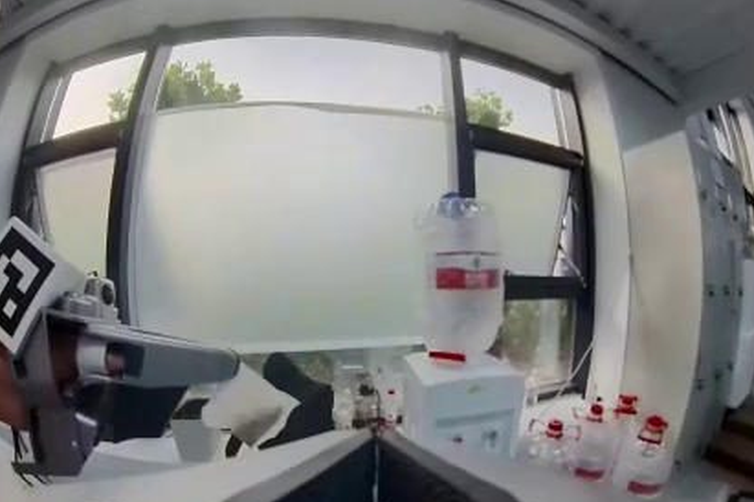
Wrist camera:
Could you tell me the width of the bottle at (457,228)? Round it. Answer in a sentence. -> It's about 8 inches across.
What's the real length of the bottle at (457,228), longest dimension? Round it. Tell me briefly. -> 18 inches or so.
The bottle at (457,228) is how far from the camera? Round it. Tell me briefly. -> Looks like 27 inches.
